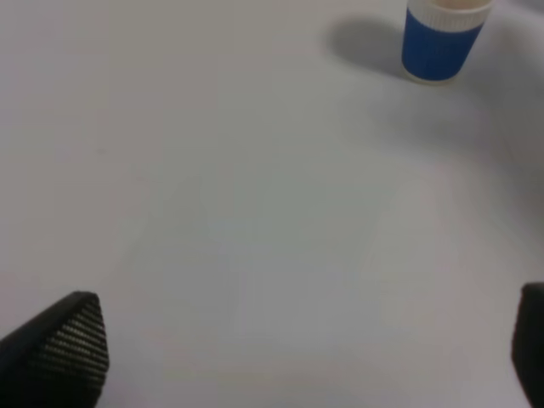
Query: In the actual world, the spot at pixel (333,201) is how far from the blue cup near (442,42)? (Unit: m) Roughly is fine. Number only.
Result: 0.17
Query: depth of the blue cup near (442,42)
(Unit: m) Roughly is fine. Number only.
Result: 0.44
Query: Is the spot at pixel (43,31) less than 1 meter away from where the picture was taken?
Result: Yep
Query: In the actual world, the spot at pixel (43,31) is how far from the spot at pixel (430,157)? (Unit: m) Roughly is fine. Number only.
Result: 0.41
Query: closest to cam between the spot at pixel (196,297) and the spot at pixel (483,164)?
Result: spot at pixel (196,297)
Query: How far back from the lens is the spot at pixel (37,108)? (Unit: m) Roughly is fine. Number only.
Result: 0.46
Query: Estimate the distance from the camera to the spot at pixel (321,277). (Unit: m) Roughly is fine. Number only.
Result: 0.35
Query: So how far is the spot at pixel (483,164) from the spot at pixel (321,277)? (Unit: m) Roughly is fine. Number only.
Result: 0.17
